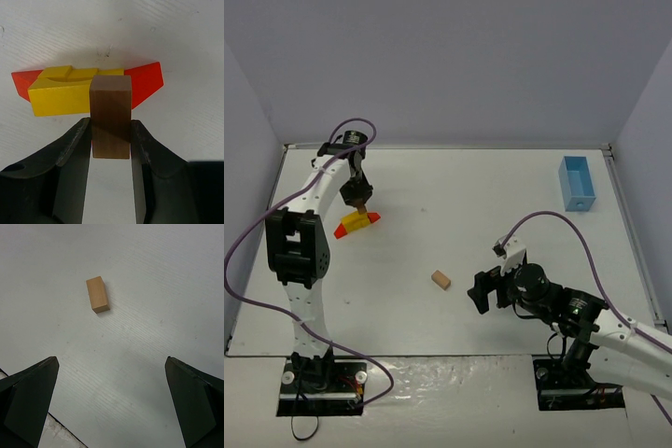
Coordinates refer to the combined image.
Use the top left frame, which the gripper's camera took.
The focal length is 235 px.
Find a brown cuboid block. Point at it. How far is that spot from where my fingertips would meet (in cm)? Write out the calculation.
Where the fingertips would meet: pixel (111, 123), depth ≈ 14.9 cm
Brown cuboid block: pixel (110, 123), depth ≈ 14.5 cm
Forward = object depth - fingertip depth = 14.5 - 14.9 = -0.4 cm
Right of the fingertips ≈ 0.0 cm
Down from the fingertips ≈ -0.1 cm
Distance = sqrt(forward^2 + right^2 + down^2) = sqrt((-0.4)^2 + 0.0^2 + (-0.1)^2) = 0.4 cm
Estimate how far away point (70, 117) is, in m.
0.246
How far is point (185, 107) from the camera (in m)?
0.240
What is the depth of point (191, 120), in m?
0.248
